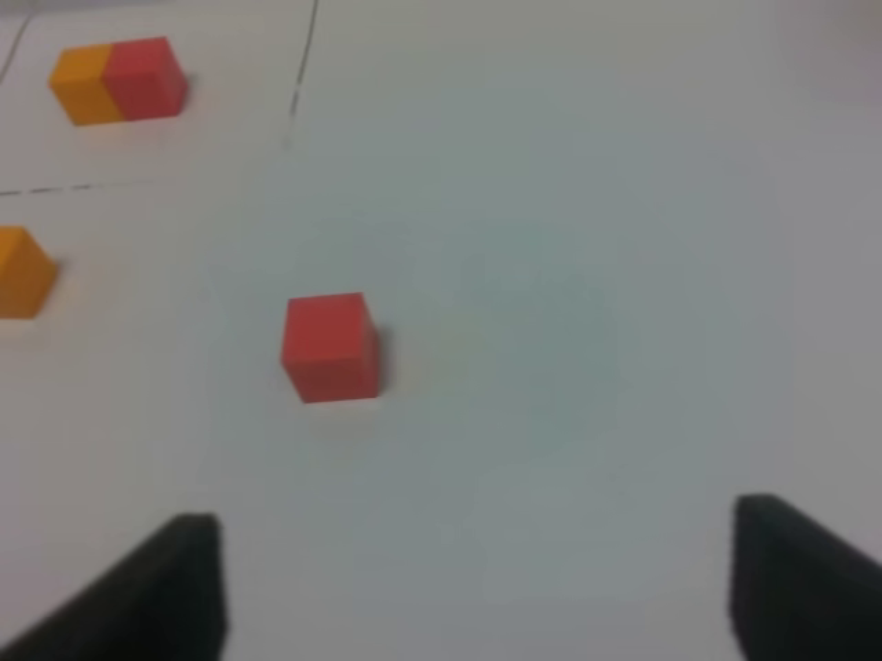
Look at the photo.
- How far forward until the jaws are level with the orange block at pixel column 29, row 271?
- Approximately 353 mm
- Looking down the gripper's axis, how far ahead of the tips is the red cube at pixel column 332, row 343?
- Approximately 255 mm
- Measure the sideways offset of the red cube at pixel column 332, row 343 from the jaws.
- 53 mm left
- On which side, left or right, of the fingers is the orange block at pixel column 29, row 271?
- Left
